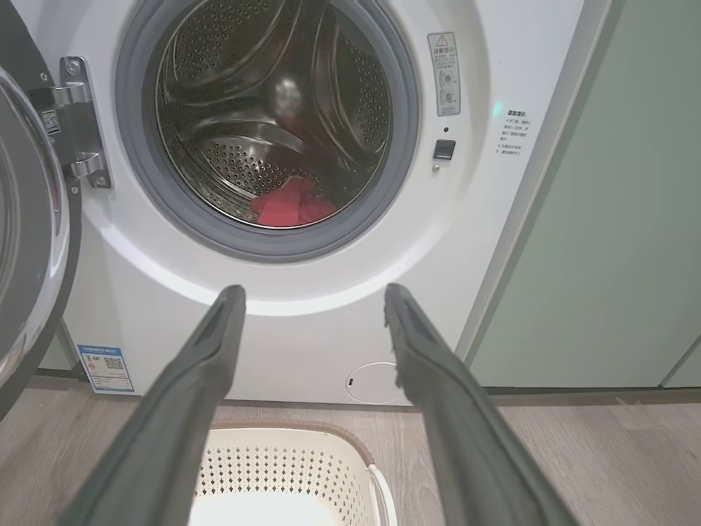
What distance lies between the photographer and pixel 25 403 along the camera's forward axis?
24.42 inches

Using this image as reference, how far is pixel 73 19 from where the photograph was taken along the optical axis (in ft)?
1.03

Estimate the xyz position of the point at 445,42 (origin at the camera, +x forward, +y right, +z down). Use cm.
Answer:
(36.1, 9.7, -22.3)

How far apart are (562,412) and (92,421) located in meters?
0.90

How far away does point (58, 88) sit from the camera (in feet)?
1.04

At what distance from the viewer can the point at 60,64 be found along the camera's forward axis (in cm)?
33.3

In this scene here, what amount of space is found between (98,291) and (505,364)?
654 mm

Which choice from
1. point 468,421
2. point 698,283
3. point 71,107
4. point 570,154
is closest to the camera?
point 468,421

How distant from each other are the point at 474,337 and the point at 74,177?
59.4cm

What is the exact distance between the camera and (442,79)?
381 millimetres

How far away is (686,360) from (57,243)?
98.1cm

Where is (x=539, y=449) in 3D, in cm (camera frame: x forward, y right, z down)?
(67.1, 34.1, 33.9)

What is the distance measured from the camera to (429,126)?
0.41 m

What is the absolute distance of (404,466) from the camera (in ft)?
2.00

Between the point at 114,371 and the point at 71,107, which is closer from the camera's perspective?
the point at 71,107

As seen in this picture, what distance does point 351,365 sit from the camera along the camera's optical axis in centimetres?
60.3

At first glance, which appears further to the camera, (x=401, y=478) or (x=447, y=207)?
(x=401, y=478)

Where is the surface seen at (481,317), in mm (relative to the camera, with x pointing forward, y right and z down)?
(575, 203, 85)

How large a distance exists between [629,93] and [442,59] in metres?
0.21

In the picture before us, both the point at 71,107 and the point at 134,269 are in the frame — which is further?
the point at 134,269

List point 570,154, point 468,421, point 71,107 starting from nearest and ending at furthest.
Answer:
1. point 468,421
2. point 71,107
3. point 570,154

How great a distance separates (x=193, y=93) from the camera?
2.094ft

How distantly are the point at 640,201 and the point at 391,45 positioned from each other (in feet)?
1.26
